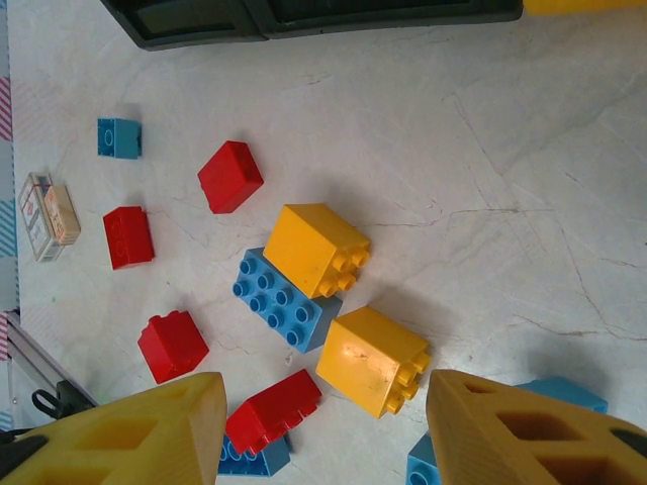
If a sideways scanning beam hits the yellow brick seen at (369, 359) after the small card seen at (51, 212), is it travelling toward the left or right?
right

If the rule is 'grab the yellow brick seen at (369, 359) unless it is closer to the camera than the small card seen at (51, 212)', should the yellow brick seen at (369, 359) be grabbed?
no

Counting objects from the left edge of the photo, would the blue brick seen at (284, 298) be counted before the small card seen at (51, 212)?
no

